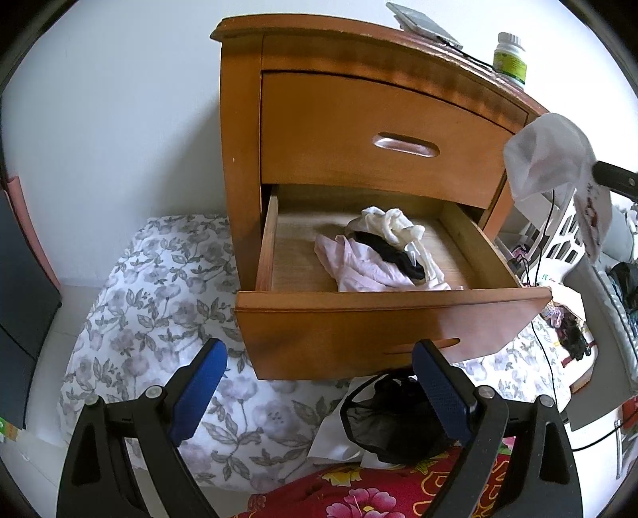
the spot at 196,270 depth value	0.529 m
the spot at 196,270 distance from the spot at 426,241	0.502 m
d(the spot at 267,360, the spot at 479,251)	0.373 m
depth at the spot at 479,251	0.354 m
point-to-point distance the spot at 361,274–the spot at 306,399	0.227 m
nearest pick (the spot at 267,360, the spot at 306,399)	the spot at 267,360
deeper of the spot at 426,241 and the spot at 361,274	the spot at 426,241
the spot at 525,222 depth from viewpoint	0.776 m
